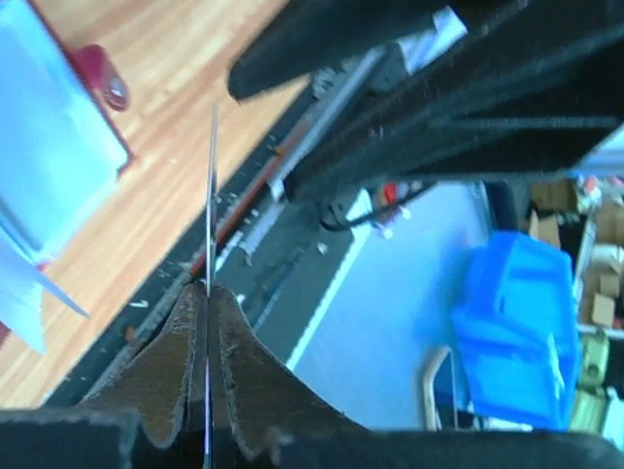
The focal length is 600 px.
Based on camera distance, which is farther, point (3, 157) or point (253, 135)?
point (253, 135)

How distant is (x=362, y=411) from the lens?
580 millimetres

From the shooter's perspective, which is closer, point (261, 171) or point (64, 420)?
point (64, 420)

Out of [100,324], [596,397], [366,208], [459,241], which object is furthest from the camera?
[596,397]

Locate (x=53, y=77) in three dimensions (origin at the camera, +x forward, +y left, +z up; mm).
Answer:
(256, 117, 71)

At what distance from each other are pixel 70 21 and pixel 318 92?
0.253 meters

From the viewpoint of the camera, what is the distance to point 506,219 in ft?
2.967

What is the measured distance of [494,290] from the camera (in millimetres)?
795

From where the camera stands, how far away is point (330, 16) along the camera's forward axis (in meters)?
0.158

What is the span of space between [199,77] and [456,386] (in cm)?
59.3

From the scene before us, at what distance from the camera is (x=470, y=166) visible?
16.5 centimetres

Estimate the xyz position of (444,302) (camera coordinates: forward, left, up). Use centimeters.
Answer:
(77.3, -15.7, -8.3)

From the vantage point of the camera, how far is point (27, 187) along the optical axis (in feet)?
0.813

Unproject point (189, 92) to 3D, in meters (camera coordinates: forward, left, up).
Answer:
(0.352, 0.073, 0.085)

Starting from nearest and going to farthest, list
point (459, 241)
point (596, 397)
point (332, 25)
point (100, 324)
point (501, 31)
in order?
point (501, 31) < point (332, 25) < point (100, 324) < point (459, 241) < point (596, 397)

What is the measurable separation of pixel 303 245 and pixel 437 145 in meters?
0.323

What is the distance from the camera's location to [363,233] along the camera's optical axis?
1.841 ft

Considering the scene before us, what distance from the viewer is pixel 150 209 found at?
331 mm

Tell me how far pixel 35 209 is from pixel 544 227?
5.167 m

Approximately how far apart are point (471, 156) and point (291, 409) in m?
0.108

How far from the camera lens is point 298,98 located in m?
0.461

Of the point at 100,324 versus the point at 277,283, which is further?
the point at 277,283

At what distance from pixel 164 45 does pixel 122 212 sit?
9.9 cm
